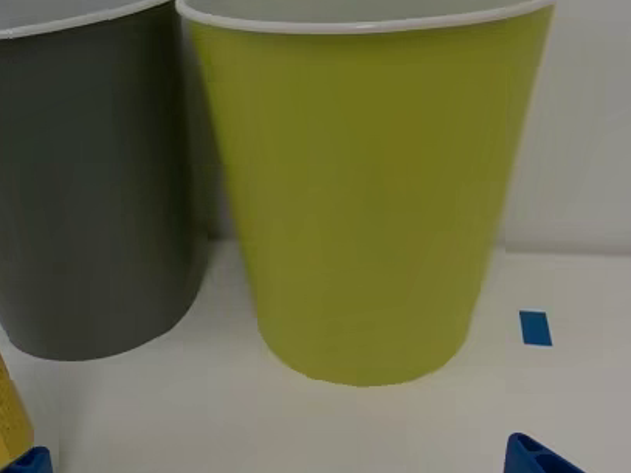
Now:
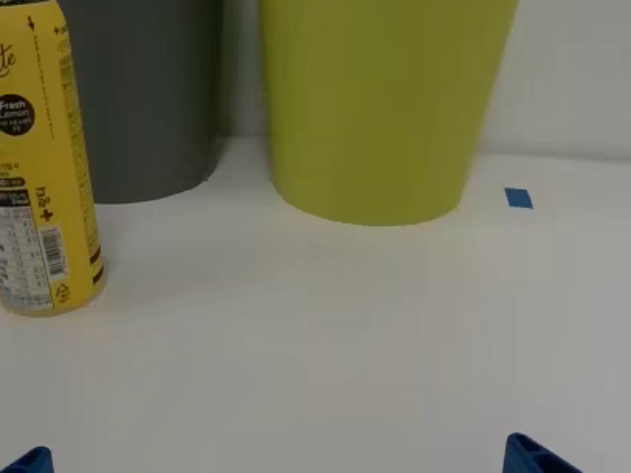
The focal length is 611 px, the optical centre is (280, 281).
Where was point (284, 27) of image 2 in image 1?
[244, 188]
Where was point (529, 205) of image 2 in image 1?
[547, 340]
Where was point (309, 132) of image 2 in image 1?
[283, 294]
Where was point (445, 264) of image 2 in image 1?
[442, 450]
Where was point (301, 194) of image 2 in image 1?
[283, 347]
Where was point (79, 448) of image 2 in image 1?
out of view
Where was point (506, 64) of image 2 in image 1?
[520, 160]
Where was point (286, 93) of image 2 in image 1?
[255, 250]
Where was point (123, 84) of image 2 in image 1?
[72, 252]
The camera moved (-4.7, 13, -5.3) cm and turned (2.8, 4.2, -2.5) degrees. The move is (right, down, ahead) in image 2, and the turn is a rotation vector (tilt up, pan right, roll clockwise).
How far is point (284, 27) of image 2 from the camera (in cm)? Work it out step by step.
Same point in image 1: (244, 188)
Lens distortion: small
Without the rotation = (244, 188) rotated by (-2.8, -4.2, 2.5) degrees = (203, 215)
Parallax in y = 215 - 27 = 188 px
Pixels from centre = 215 - 281 = -66 px
Depth = (focal length * move down - pixels from centre * move ahead) / parallax = (611 * 13 - (-66) * (-5.3)) / 188 = (7943 - 349.8) / 188 = 7593.2 / 188 = 40.4 cm
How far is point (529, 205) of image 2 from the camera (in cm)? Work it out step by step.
Same point in image 1: (547, 340)
Lens distortion: small
Without the rotation = (547, 340) rotated by (-2.8, -4.2, 2.5) degrees = (493, 379)
Parallax in y = 379 - 205 = 174 px
Pixels from centre = 379 - 281 = 98 px
Depth = (focal length * move down - pixels from centre * move ahead) / parallax = (611 * 13 - 98 * (-5.3)) / 174 = (7943 - (-519.4)) / 174 = 8462.4 / 174 = 48.6 cm
